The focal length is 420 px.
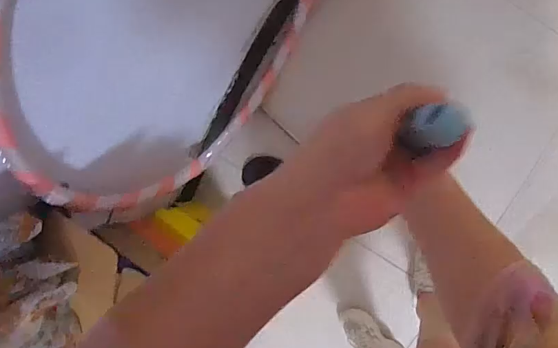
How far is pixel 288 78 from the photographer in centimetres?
111.6

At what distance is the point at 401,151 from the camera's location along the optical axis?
23.6 cm

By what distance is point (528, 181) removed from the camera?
3.116 feet

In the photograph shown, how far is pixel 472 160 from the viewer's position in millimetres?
994

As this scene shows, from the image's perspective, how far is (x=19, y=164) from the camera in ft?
1.865

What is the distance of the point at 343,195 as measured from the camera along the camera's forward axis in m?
0.205

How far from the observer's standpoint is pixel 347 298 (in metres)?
1.113

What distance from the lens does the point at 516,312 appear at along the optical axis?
239 millimetres

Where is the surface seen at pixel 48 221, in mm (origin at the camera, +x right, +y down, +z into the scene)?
(-399, 59, 645)

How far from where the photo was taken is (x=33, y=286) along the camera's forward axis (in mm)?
537
